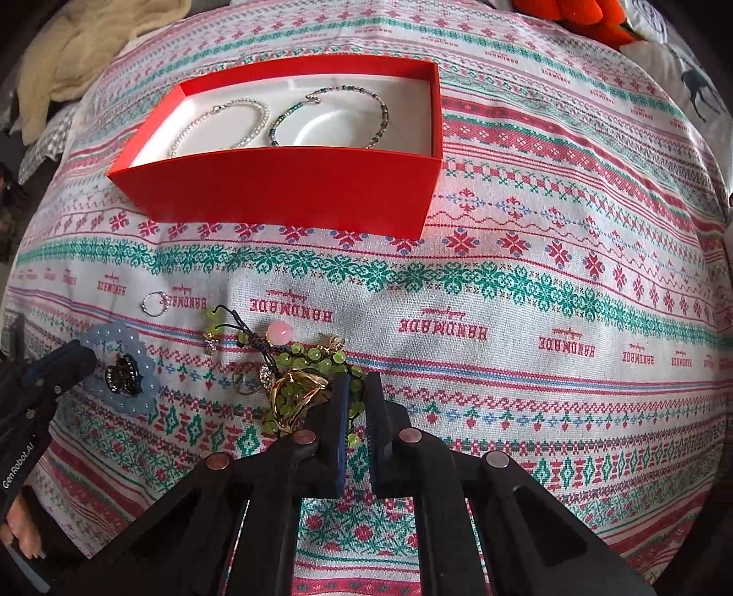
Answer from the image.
The camera is separated from the point at <272, 250> by 135 millimeters.
The depth of the point at <537, 146> is 152 millimeters.
The camera is separated from the point at <316, 162> by 96 millimeters.
